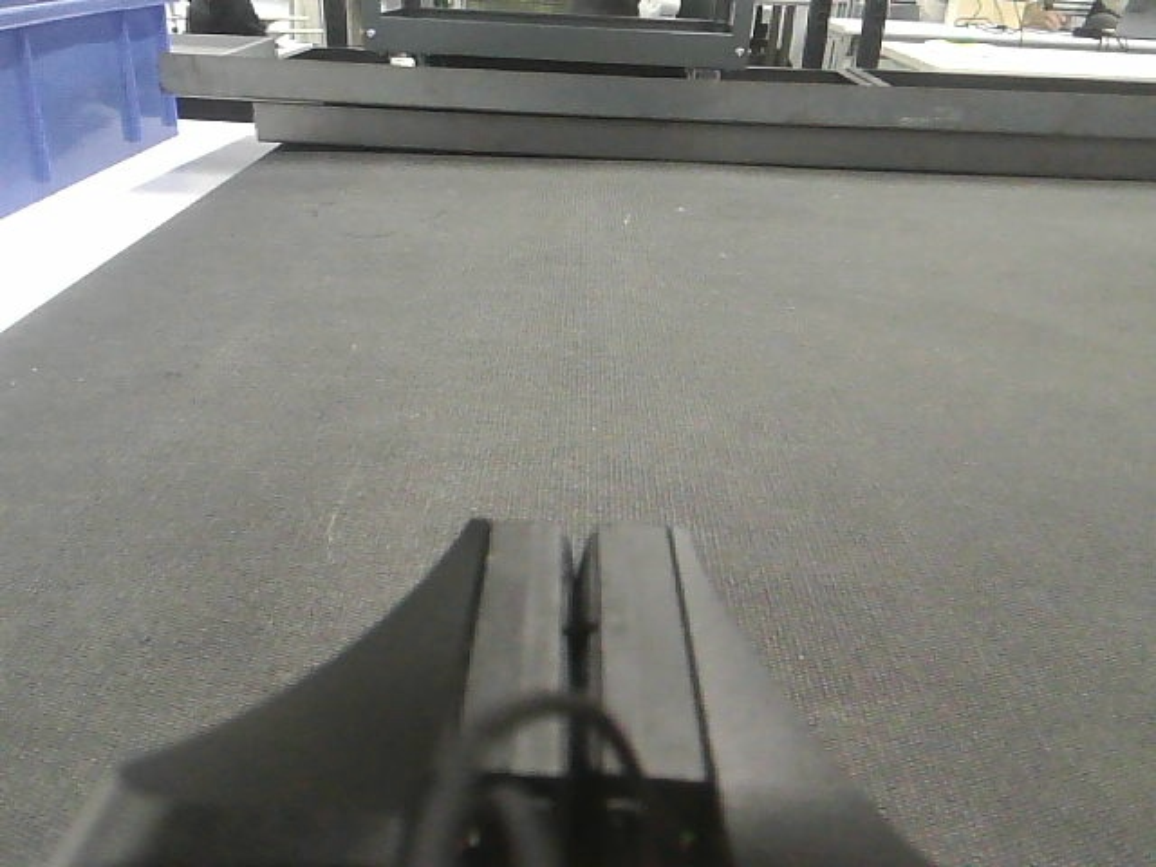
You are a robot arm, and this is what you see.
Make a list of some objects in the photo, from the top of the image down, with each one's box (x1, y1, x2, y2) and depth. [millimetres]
blue plastic bin: [0, 0, 177, 217]; 894 mm
gray metal frame: [163, 54, 1156, 179]; 921 mm

